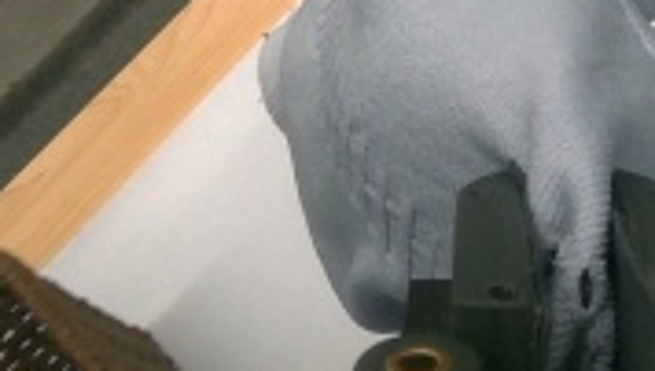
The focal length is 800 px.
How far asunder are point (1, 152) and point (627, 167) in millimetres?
1564

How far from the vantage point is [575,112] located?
10.3 centimetres

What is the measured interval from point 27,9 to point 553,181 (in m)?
1.648

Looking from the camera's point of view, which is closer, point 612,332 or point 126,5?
point 612,332

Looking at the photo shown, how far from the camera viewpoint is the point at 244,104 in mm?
527

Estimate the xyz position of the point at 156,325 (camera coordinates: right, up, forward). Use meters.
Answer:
(-0.093, -0.079, 0.475)

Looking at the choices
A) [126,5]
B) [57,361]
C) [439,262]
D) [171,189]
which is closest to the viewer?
[439,262]

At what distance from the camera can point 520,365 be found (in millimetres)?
77

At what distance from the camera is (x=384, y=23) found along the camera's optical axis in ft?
0.431

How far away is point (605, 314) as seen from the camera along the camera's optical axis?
0.292ft

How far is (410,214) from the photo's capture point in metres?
0.128

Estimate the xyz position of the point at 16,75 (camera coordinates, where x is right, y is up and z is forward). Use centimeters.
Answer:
(-53.4, 19.4, 153.4)

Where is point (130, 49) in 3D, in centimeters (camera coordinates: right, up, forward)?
(-33.7, 24.1, 150.6)

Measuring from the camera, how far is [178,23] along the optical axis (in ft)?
1.985

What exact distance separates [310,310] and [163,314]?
0.292ft

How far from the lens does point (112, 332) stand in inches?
16.46

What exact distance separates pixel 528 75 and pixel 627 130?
1.9cm

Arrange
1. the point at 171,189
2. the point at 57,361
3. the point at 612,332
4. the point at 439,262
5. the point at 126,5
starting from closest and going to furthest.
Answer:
the point at 612,332 → the point at 439,262 → the point at 57,361 → the point at 171,189 → the point at 126,5

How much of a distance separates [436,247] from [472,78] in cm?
2.7

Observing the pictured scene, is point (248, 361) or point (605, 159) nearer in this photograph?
point (605, 159)

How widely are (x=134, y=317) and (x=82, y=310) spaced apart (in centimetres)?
7.6

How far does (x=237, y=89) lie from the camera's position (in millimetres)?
535

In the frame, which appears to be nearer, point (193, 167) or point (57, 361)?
point (57, 361)
